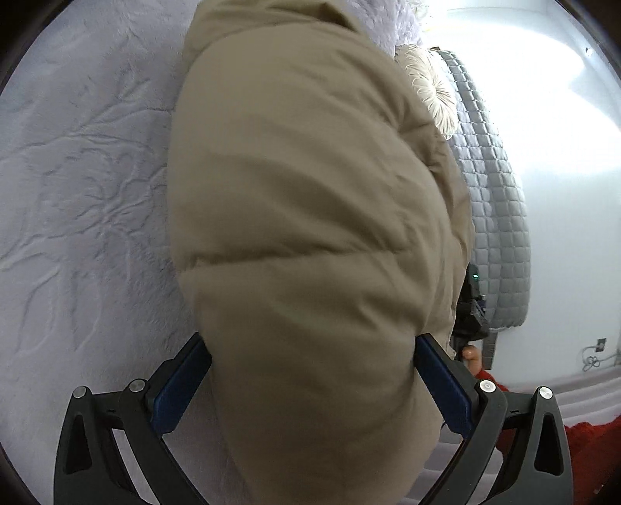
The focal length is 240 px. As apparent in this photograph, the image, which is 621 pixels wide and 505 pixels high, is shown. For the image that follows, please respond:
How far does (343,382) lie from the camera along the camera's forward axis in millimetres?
82

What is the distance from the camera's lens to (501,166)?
821 mm

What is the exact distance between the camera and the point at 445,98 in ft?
1.974

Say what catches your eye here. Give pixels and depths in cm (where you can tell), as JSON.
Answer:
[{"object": "round cushion", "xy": [431, 89], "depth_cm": 52.4}, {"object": "coat", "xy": [311, 233]}]

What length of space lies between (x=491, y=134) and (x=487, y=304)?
2.812 ft

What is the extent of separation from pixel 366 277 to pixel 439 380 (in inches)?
2.13

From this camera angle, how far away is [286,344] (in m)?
0.082

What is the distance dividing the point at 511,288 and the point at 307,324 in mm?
1231

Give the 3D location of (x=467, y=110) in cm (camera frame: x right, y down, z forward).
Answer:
(80.8, -81.0, 85.9)

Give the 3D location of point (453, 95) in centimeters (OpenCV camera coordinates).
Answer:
(53.1, -64.4, 61.7)

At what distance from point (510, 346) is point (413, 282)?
1506mm

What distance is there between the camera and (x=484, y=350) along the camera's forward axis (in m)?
1.075

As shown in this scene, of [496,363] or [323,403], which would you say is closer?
[323,403]

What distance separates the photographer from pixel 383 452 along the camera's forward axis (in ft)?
0.319

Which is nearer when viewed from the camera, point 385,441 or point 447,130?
point 385,441

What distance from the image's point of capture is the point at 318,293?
0.079m

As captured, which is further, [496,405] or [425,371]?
[425,371]

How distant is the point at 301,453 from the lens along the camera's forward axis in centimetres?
9.3
